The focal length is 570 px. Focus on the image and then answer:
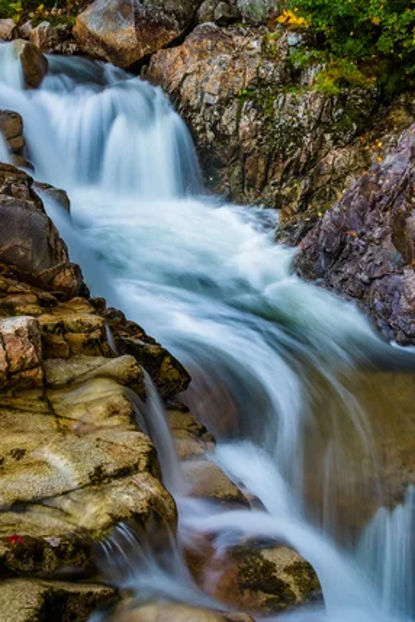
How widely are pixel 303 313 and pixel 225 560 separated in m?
4.49

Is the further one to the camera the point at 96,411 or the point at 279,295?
the point at 279,295

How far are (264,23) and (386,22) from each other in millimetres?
2971

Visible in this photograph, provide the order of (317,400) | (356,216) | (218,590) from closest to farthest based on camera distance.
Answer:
(218,590)
(317,400)
(356,216)

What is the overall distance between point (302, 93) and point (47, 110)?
4.98m

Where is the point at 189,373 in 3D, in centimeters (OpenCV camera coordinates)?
(-18, 62, 571)

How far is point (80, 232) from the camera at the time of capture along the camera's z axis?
8.85m

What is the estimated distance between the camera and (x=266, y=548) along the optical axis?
3574 mm

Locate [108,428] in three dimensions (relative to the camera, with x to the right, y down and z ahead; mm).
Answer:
(-591, 695, 3407)

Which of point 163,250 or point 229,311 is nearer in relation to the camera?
point 229,311

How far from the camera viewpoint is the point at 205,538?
3529mm

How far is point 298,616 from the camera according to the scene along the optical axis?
3.29 m

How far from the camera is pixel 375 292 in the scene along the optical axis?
282 inches

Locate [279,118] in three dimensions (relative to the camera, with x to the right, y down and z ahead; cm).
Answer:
(126, -338, 979)

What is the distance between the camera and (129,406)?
3.61m

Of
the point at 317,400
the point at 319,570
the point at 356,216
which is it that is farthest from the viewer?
the point at 356,216

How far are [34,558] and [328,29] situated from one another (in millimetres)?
9542

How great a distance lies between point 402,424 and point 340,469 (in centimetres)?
82

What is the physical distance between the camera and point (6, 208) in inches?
204

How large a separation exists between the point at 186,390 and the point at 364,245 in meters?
3.32

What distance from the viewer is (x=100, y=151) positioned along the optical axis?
1102cm

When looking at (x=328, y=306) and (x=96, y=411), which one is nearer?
(x=96, y=411)

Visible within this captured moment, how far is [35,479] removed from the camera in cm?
288
